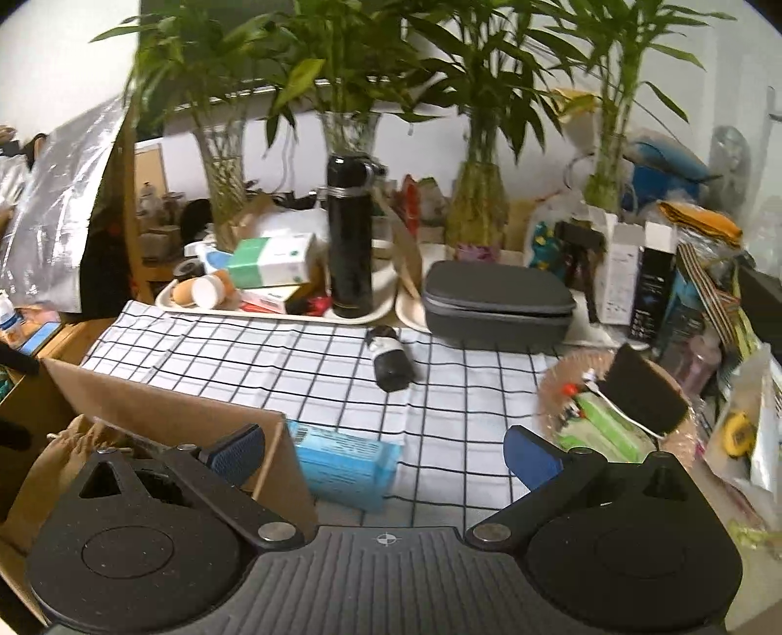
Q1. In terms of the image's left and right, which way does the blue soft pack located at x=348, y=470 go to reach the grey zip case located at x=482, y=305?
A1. right

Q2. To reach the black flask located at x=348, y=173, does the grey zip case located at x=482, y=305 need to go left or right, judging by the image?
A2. left

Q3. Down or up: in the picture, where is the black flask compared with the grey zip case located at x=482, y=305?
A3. up

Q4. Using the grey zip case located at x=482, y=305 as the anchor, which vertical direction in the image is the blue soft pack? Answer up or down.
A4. down

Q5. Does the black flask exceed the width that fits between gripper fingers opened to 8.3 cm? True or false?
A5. false

